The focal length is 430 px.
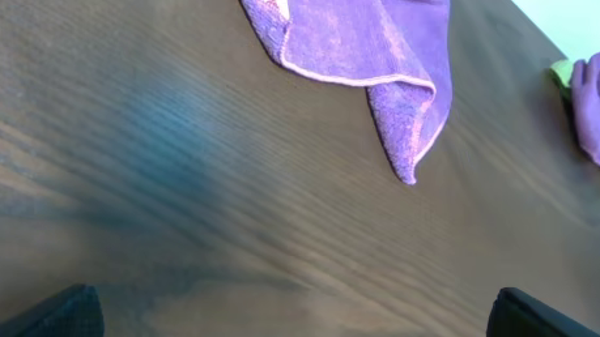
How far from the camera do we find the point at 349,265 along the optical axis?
0.883 ft

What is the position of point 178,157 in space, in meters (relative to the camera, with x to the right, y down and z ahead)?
(-0.064, -0.006, 0.221)

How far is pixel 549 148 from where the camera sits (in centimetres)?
53.2

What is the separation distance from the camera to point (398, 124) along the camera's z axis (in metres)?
0.32

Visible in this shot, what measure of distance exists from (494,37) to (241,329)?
50.4 centimetres

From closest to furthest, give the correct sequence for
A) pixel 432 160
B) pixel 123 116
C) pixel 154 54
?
pixel 123 116, pixel 154 54, pixel 432 160

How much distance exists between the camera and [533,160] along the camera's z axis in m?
0.49

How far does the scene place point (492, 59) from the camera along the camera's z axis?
517mm

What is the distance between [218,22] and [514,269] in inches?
12.97

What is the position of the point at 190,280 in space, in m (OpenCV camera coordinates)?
(-0.053, 0.054, 0.204)

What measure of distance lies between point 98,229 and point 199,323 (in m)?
0.06

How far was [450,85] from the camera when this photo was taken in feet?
1.28

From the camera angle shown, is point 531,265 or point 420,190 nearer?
point 420,190

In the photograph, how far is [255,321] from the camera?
219 mm

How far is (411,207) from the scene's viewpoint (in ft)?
1.07

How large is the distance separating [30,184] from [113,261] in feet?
0.15

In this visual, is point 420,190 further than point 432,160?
No

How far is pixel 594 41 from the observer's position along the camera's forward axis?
0.72 m

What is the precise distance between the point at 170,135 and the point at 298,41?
126mm

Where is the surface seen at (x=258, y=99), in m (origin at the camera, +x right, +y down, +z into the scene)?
(-0.027, -0.043, 0.267)

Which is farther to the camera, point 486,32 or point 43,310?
point 486,32

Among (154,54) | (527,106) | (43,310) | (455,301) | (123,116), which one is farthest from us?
(527,106)

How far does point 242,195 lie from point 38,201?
100mm
